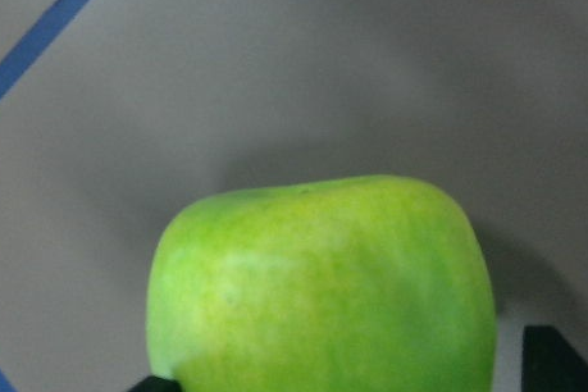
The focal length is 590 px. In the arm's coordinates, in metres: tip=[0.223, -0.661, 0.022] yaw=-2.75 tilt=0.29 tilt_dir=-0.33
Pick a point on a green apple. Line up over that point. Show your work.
Green apple: at (318, 306)
Where the gripper would land: (337, 342)
Error right in the picture ≈ 0.002 m
Error up in the picture ≈ 0.018 m
Picture right, in the arm's axes = (cos(yaw), sin(yaw)) = (cos(-2.75), sin(-2.75)) = (-0.924, -0.382)
Picture up, in the arm's axes = (-sin(yaw), cos(yaw)) = (0.382, -0.924)
Move = error right × picture right + error up × picture up = 0.002 × (-0.924, -0.382) + 0.018 × (0.382, -0.924) = (0.005, -0.017) m
Target = tip + move = (0.223, -0.661) + (0.005, -0.017) = (0.228, -0.678) m
Length of the move = √(0.005² + (-0.017)²) = 0.018 m
Lined up to begin with (within 0.02 m)? 0.018 < 0.02, so yes
